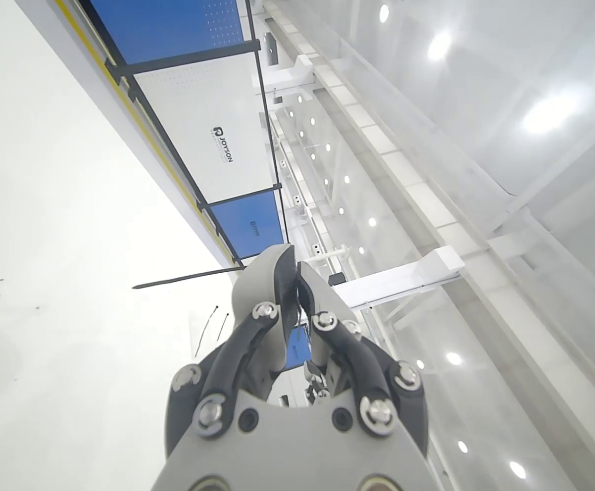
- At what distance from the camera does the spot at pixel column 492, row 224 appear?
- ~2.96 m
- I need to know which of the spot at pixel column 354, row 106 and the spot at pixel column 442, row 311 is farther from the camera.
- the spot at pixel column 354, row 106
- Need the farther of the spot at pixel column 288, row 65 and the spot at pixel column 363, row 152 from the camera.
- the spot at pixel column 288, row 65
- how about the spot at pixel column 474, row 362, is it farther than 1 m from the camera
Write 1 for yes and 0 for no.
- 1
